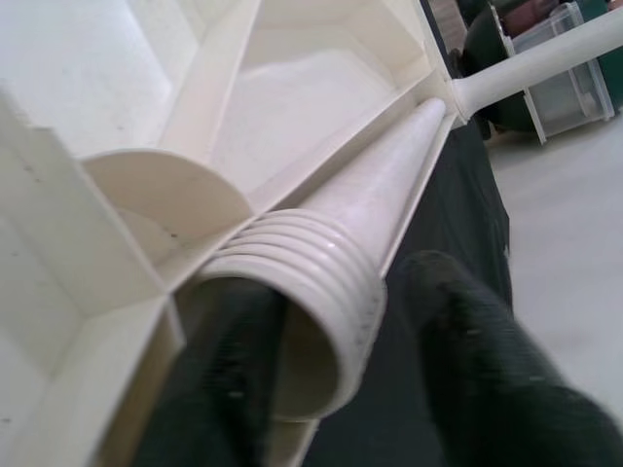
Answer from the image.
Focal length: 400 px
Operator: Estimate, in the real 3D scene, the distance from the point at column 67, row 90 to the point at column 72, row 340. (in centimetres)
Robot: 7.1cm
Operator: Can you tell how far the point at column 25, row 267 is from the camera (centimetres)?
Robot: 7.3cm
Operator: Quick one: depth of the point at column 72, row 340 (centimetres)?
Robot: 7.6cm
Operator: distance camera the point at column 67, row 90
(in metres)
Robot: 0.109m
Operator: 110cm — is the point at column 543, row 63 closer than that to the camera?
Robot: yes
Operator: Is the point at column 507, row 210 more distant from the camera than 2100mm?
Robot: no
